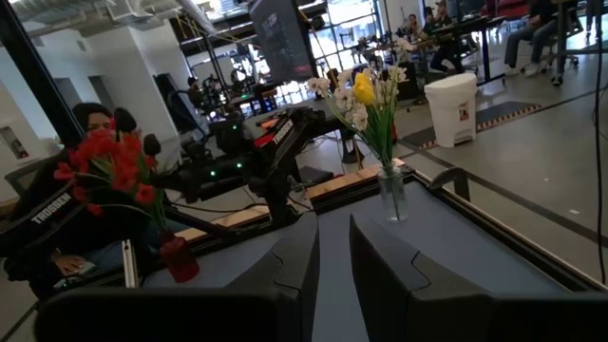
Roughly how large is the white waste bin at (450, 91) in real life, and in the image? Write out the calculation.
True size ≈ 61.6 cm
Opposite edges: (449, 77), (463, 139)
Size in pixels = sqrt((463 - 449)^2 + (139 - 77)^2) = 64 px
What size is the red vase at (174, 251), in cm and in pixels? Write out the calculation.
True size ≈ 11.7 cm
Opposite edges: (165, 234), (189, 278)
Size in pixels = sqrt((189 - 165)^2 + (278 - 234)^2) = 50 px
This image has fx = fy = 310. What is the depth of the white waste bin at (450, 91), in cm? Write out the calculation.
Distance = focal length * true size / size in pixels = 310 * 61.6 / 64 = 298.4 cm
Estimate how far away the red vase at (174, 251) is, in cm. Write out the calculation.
Distance = focal length * true size / size in pixels = 310 * 11.7 / 50 = 72.5 cm
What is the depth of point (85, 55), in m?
5.012
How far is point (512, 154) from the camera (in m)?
2.593
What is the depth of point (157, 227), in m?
0.666
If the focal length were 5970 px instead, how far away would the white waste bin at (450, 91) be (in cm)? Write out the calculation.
Distance = focal length * true size / size in pixels = 5970 * 61.6 / 64 = 5746.1 cm
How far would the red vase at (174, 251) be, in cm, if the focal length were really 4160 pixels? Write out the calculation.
Distance = focal length * true size / size in pixels = 4160 * 11.7 / 50 = 973.4 cm
